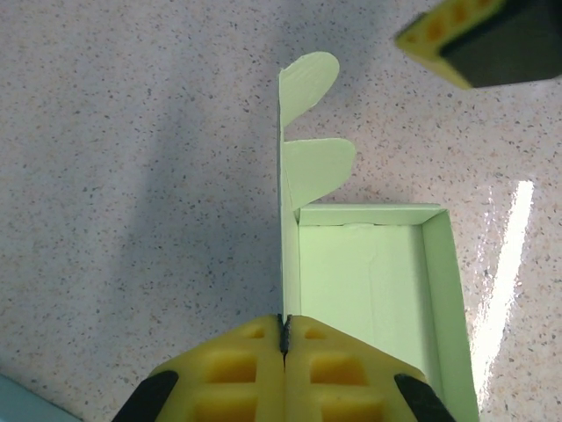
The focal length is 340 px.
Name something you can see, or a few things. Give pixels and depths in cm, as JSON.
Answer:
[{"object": "green paper box", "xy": [363, 281], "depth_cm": 27.0}]

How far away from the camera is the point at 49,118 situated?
32.9 cm

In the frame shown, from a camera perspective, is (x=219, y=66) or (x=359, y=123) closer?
(x=359, y=123)

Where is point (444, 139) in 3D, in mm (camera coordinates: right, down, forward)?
(136, -59, 281)

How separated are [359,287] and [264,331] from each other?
203mm

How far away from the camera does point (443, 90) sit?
288 mm

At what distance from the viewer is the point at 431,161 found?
0.280 metres

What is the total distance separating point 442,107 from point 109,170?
0.981ft

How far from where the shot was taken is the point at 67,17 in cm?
34.5

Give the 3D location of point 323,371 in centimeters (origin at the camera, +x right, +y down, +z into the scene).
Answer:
(0.9, 3.3, 7.1)

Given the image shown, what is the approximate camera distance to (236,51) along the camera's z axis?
1.039 ft

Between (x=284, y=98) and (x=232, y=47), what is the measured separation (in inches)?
9.23

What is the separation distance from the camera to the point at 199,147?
12.06 inches

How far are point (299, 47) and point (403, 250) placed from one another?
200 millimetres

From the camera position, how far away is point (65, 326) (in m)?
0.295

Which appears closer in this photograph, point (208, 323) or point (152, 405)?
point (152, 405)

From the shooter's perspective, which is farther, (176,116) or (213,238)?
(176,116)

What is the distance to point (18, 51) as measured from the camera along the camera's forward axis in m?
0.345
